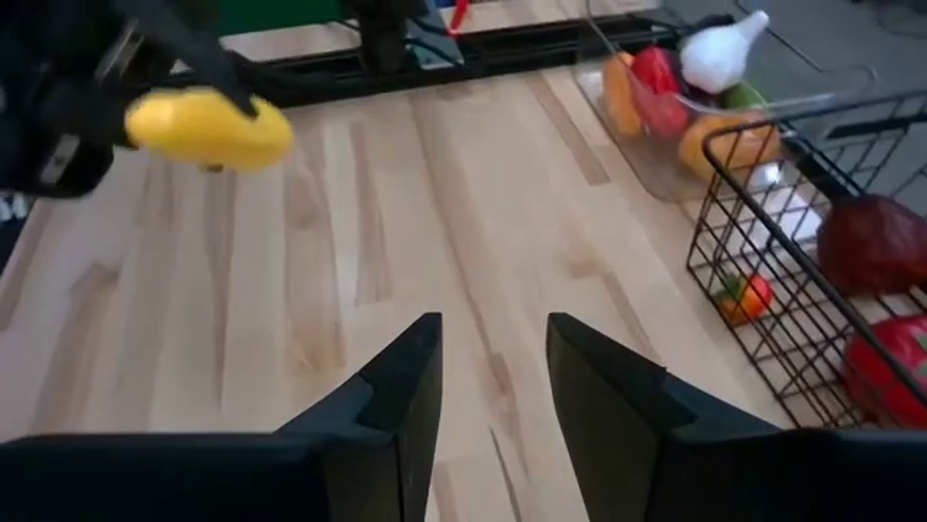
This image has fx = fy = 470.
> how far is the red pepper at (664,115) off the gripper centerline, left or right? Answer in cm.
right: 17.4 cm
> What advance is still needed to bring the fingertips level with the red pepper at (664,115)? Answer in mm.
348 mm
